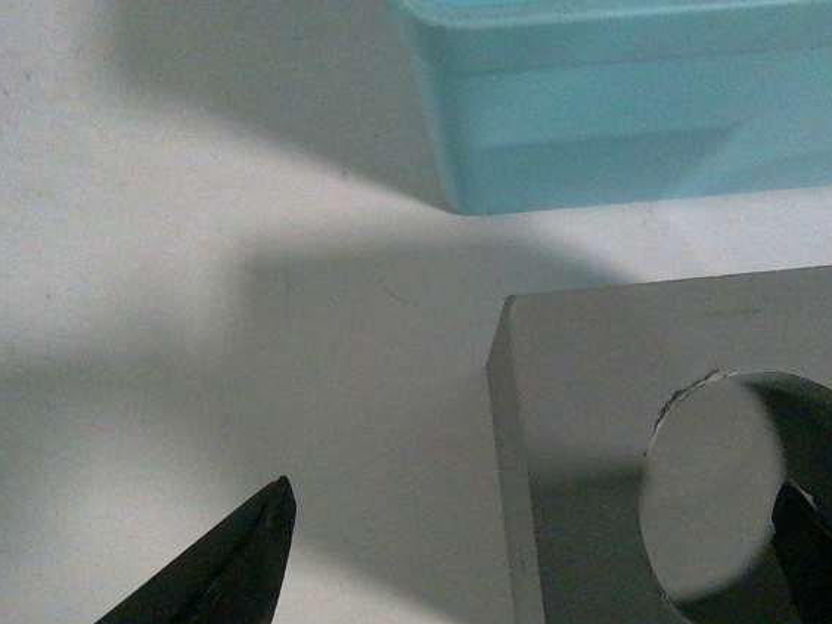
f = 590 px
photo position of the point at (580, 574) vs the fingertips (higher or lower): lower
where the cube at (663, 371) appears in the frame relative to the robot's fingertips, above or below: above
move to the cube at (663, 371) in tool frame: right: 3 cm / up: 1 cm / forward: 2 cm
